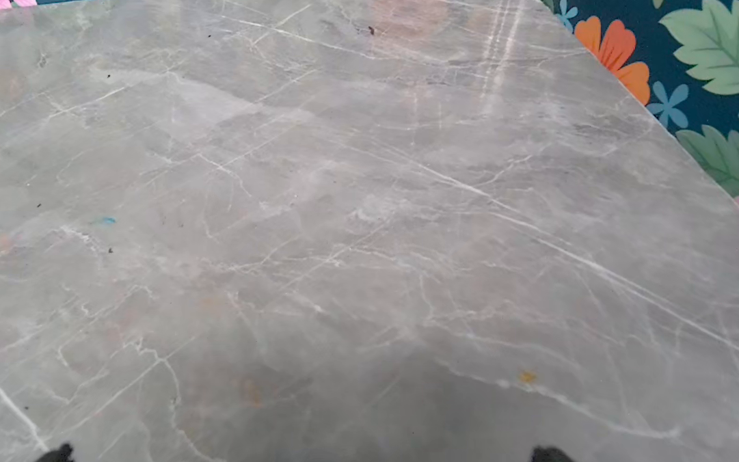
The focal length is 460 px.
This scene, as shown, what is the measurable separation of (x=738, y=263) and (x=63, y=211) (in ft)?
1.044

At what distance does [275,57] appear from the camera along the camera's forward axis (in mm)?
305

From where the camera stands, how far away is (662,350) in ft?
0.665

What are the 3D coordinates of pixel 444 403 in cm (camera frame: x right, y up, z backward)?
(2.6, -6.0, -18.1)

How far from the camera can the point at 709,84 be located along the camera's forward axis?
1.088ft

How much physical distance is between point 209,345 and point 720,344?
20.2 cm

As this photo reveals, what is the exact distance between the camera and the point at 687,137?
1.153ft

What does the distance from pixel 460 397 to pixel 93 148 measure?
22.5 cm

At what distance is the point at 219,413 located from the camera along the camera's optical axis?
169 mm

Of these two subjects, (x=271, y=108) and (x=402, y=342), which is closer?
(x=402, y=342)

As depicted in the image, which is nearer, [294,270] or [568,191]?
[294,270]

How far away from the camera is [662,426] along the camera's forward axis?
0.185 meters

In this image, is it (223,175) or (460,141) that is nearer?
(223,175)

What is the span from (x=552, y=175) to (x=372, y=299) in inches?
4.71

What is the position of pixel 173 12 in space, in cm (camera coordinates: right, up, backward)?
(-15.2, 16.0, -33.3)

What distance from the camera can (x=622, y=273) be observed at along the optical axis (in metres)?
0.223

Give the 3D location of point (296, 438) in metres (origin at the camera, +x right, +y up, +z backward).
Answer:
(-0.027, -0.070, -0.167)

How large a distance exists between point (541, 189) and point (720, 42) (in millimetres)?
174

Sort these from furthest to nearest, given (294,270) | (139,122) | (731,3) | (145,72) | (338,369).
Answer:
(731,3) → (145,72) → (139,122) → (294,270) → (338,369)

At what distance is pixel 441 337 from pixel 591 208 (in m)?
0.105

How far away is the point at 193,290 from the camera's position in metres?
0.197

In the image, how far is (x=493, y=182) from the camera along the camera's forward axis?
0.819 feet

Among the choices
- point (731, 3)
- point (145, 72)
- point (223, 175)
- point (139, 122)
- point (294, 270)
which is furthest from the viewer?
point (731, 3)
